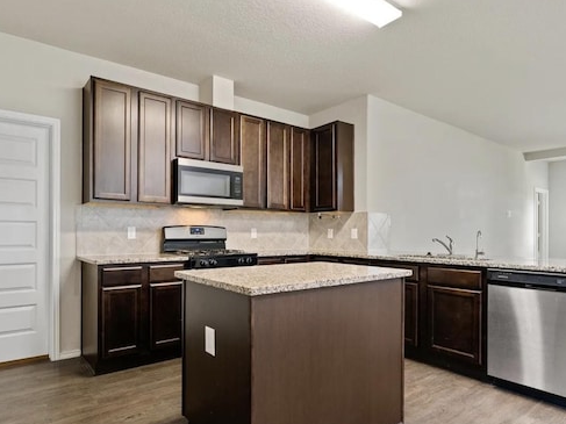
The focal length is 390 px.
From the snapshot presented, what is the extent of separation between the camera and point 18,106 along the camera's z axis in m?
3.23

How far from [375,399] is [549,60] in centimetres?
332

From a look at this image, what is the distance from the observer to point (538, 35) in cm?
300

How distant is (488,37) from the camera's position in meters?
3.06

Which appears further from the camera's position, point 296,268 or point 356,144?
point 356,144

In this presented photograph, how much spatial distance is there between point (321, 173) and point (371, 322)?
277cm

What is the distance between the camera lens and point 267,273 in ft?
6.46

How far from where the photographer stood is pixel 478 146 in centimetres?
624

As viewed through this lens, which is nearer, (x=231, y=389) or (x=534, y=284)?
(x=231, y=389)

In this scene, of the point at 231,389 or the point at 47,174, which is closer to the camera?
the point at 231,389

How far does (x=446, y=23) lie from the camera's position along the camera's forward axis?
287 cm

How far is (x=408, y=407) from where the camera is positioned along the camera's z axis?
97.2 inches

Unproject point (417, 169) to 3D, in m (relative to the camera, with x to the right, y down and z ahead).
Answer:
(1.78, -0.57, 5.10)

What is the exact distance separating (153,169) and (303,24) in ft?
5.89

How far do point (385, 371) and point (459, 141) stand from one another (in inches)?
185

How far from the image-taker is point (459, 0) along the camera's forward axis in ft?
8.46

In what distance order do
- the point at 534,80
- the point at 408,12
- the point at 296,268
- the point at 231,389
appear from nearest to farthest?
the point at 231,389 < the point at 296,268 < the point at 408,12 < the point at 534,80

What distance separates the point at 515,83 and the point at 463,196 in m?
2.22

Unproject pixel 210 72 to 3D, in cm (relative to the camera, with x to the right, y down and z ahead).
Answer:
(-72, -140, 389)

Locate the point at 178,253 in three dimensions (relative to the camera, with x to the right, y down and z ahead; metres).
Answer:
(-1.02, 0.41, 3.77)

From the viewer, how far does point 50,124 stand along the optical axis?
132 inches

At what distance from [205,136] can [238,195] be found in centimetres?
68

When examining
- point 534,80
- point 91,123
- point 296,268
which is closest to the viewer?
point 296,268
